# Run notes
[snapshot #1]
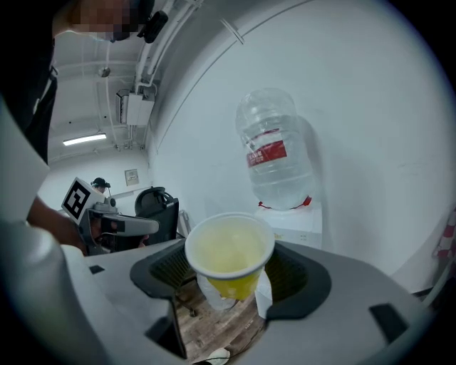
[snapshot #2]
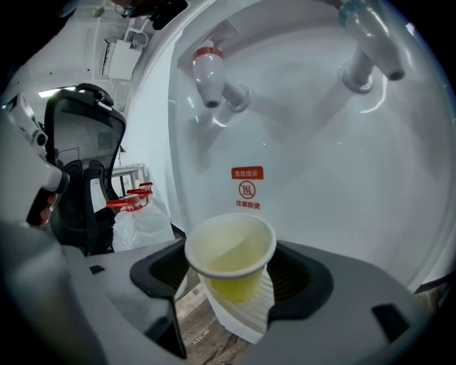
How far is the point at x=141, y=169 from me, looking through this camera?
approximately 101.4 centimeters
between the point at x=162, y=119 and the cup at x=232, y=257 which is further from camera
the point at x=162, y=119
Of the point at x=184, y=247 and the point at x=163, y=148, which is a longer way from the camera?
the point at x=163, y=148
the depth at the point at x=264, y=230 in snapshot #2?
approximately 9.8 centimeters
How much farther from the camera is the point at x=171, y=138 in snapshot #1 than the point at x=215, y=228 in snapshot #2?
128.1 centimeters
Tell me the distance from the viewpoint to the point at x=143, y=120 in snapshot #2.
approximately 94.5 centimeters
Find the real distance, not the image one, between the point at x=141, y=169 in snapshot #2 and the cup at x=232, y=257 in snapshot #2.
approximately 136.1 centimeters
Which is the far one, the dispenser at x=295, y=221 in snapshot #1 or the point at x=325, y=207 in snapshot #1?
the point at x=325, y=207 in snapshot #1
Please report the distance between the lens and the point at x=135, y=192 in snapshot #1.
approximately 268.6 centimeters
